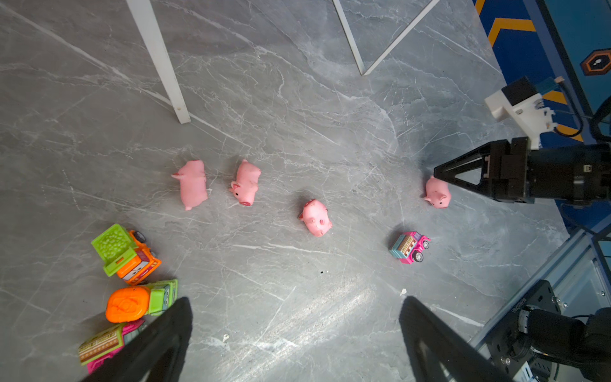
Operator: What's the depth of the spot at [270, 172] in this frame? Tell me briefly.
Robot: Around 27.8 cm.
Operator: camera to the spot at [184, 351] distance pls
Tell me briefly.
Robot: About 8.7 cm.
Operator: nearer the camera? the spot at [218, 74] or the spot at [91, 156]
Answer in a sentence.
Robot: The spot at [91, 156] is nearer.
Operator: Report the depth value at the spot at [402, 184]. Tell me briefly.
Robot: About 34.5 cm.
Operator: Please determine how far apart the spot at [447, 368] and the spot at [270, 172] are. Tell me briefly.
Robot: roughly 23.7 cm
